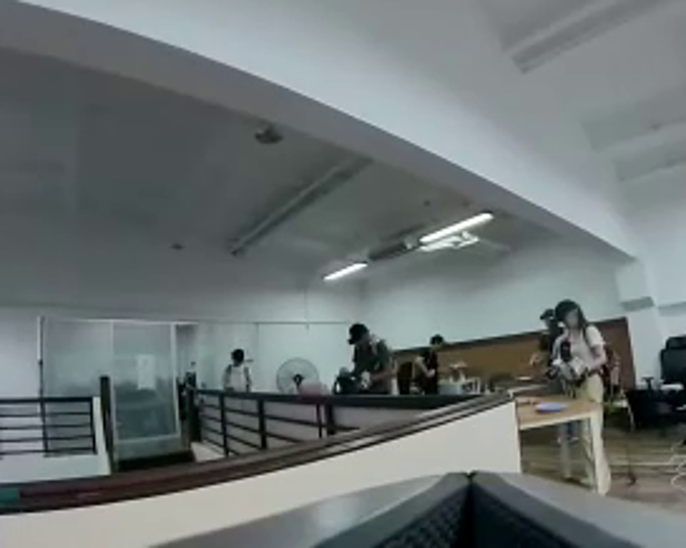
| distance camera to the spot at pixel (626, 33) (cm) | 209.6 |
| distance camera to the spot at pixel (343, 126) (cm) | 148.4 |
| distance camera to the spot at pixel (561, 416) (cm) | 197.0 |
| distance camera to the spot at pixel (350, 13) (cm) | 149.3 |
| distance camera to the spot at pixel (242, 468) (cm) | 100.5 |
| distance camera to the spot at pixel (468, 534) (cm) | 8.5 |
